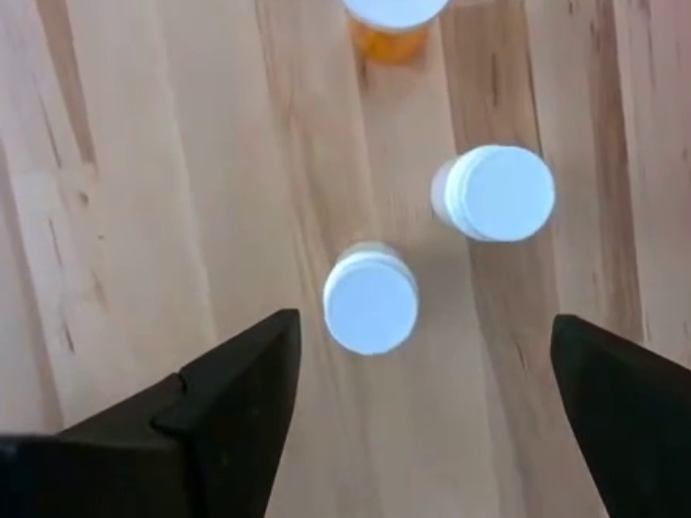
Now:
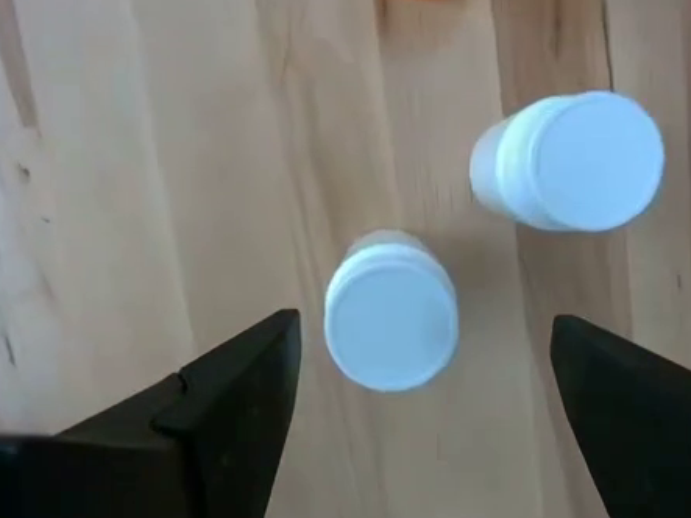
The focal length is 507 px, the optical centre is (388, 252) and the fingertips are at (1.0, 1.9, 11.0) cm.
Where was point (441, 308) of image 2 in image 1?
[406, 297]
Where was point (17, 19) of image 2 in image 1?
[80, 77]
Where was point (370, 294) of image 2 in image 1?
[357, 288]
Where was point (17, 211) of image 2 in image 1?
[78, 229]
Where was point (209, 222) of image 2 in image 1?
[229, 236]
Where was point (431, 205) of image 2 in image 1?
[402, 221]
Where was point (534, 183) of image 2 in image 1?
[467, 209]
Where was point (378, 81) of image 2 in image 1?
[360, 126]
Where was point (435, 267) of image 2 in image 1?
[404, 269]
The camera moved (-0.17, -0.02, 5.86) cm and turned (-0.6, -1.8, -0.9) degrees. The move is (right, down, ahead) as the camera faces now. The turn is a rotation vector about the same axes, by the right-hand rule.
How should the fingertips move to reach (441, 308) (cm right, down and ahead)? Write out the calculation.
Match in image 1: (406, 297)
Lens distortion: small
Corrected for the turn = (406, 297) rotated by (0.6, 1.8, 0.9) degrees = (421, 292)
Parallax in x = 421 - 441 = -20 px
Pixels from centre = 421 - 388 = 33 px
Depth = (focal length * move right - pixels from centre * move ahead) / parallax = (507 * (-0.17) - 33 * 5.86) / (-20) = (-86.19 - 193.38) / (-20) = -279.57 / (-20) = 14.0 cm
Right of the camera = (x - centre x) * depth / focal length = (441 - 388) * 14.0 / 507 = 1.5 cm
Down from the camera = (y - centre y) * depth / focal length = (308 - 252) * 14.0 / 507 = 1.5 cm
From the fingertips = (right, down, depth) - fingertips = (1.5, 1.5, 14.0) - (1.0, 1.9, 11.0) = (0.5, -0.4, 3.0) cm
Would the fingertips close on that exact spot? no
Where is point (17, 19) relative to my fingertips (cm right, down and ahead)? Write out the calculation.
Match in image 1: (80, 77)
Lens distortion: small
Corrected for the turn = (80, 77) rotated by (0.6, 1.8, 0.9) degrees = (103, 70)
Parallax in x = 103 - 17 = 86 px
Pixels from centre = 103 - 388 = -285 px
Depth = (focal length * move right - pixels from centre * move ahead) / parallax = (507 * (-0.17) - (-285) * 5.86) / 86 = (-86.19 - (-1670.1)) / 86 = 1583.91 / 86 = 18.4 cm
Right of the camera ~ -13.7 cm
Down from the camera ~ -8.6 cm
From the fingertips = (right, down, depth) - fingertips = (-13.7, -8.6, 18.4) - (1.0, 1.9, 11.0) = (-14.7, -10.5, 7.4) cm
Would the fingertips close on that exact spot? no
